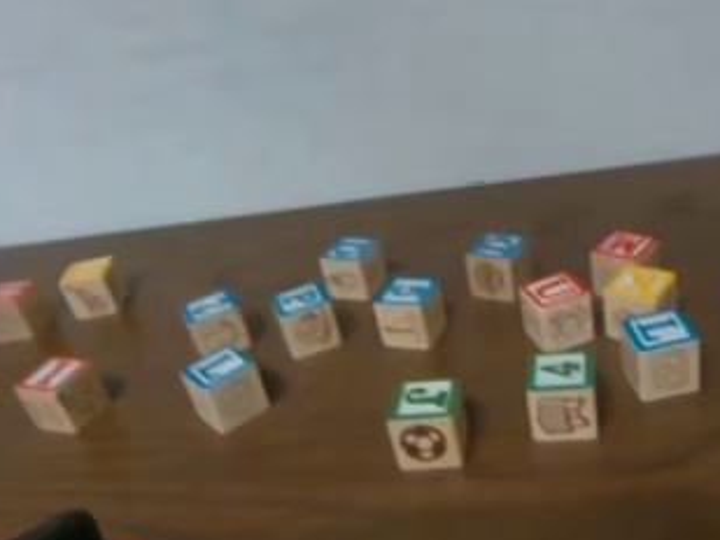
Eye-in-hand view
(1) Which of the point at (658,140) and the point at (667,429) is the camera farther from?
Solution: point at (658,140)
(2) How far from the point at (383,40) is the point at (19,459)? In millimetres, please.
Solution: 370
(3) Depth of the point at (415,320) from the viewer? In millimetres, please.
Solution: 421
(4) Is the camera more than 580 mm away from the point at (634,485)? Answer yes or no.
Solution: no
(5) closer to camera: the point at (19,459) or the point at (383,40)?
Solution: point at (19,459)
